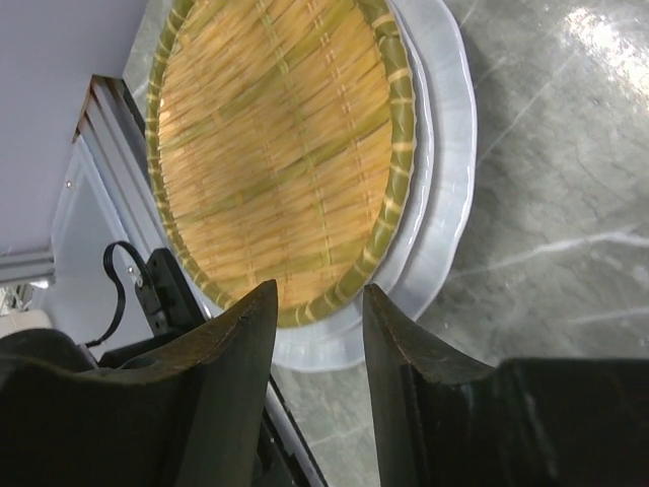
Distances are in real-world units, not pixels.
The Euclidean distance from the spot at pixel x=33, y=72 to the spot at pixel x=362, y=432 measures 0.418 meters.
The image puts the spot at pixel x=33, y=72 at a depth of 0.363 meters.
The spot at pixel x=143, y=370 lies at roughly 0.067 meters from the camera.
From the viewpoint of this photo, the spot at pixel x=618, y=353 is 0.149 meters away.
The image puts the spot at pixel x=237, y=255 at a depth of 0.216 meters.
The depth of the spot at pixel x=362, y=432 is 0.234 meters.
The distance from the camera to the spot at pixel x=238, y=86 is 0.203 meters.
